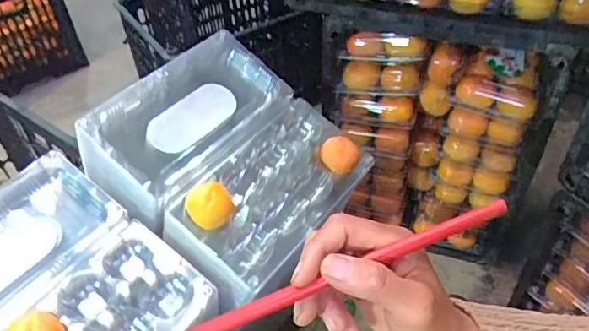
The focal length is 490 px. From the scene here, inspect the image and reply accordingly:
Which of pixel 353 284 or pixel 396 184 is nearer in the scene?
pixel 353 284

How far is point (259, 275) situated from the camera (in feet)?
1.818

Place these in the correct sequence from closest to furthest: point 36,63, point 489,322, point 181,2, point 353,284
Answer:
1. point 353,284
2. point 489,322
3. point 181,2
4. point 36,63

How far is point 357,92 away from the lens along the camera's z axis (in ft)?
2.717

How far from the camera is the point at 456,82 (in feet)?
2.651

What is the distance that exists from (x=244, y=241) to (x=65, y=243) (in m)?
0.222

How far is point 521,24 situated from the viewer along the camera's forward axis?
0.695 metres

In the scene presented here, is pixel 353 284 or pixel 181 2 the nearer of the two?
pixel 353 284

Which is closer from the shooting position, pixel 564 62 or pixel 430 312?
pixel 430 312

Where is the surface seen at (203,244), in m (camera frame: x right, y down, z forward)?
(-0.103, 0.089, 0.559)

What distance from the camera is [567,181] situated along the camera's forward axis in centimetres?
65.0

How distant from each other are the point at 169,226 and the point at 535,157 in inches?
23.96

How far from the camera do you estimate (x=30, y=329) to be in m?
0.495

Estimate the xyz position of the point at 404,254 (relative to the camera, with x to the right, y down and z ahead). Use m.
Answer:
(0.062, 0.050, 0.276)

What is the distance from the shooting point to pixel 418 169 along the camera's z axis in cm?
90.4

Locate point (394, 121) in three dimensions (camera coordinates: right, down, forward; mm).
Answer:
(170, -75, 838)

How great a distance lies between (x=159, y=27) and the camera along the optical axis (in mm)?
1186

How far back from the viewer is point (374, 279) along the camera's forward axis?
255 mm

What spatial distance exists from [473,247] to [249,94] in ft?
1.869

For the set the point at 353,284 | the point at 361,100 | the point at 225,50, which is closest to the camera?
the point at 353,284

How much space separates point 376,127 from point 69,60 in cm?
104.6

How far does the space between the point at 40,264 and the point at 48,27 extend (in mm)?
1038

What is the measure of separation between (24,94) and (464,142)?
3.703ft
